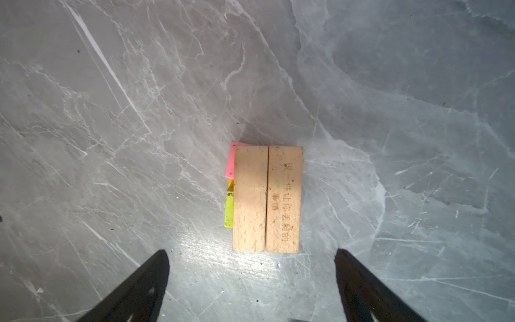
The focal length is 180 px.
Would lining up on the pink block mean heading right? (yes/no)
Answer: No.
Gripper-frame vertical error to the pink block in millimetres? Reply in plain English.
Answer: About 14 mm up.
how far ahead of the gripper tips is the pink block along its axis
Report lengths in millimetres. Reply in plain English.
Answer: About 63 mm along the axis.
